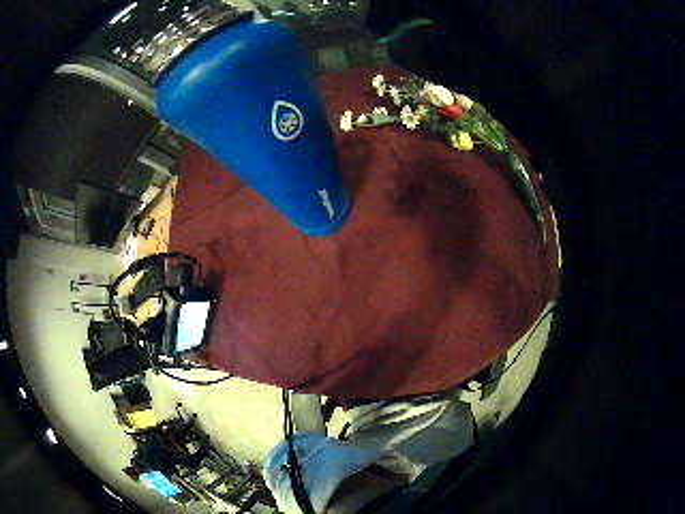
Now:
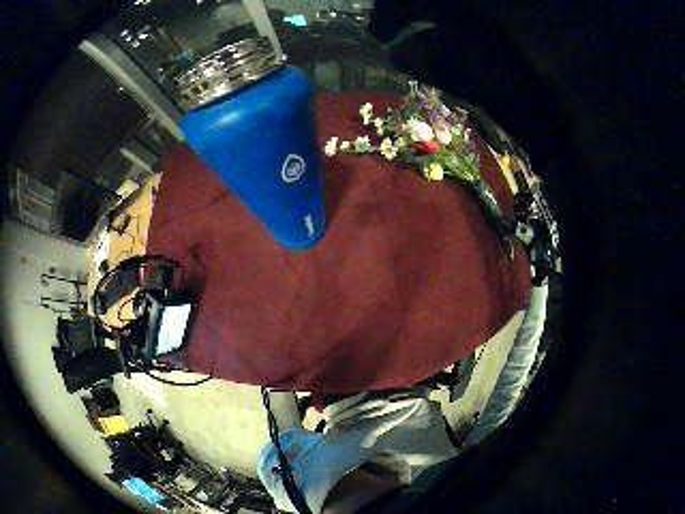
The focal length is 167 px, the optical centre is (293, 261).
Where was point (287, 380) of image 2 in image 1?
[311, 382]
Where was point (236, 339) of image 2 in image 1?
[257, 337]
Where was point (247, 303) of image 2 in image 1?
[267, 298]
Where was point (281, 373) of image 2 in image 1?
[304, 375]
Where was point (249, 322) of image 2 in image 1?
[269, 319]
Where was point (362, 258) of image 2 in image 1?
[392, 243]
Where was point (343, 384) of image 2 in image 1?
[373, 388]
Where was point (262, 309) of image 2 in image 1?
[282, 305]
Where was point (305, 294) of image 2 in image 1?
[328, 287]
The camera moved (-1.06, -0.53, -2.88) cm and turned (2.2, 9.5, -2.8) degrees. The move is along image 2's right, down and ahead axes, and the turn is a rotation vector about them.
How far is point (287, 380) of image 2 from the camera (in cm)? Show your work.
Match in image 1: (311, 382)
Lens distortion: too large to triangulate
Depth by eye ≈ 26.8 cm
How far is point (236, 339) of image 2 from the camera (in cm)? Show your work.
Match in image 1: (257, 337)
Lens distortion: too large to triangulate
Depth by eye ≈ 31.1 cm
